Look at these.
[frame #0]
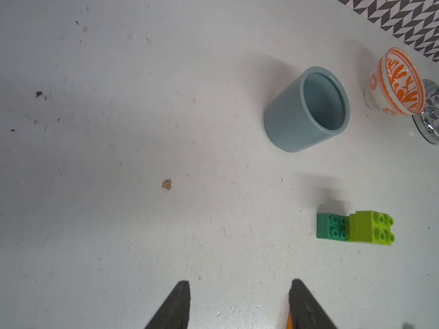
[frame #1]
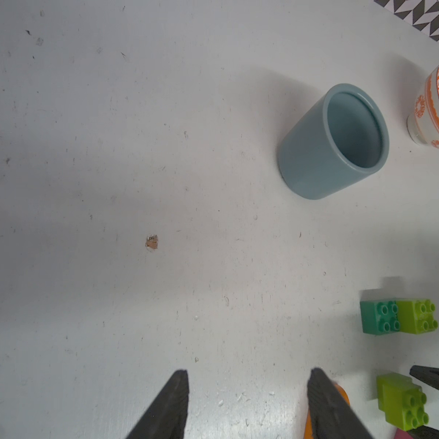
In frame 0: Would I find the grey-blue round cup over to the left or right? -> Right
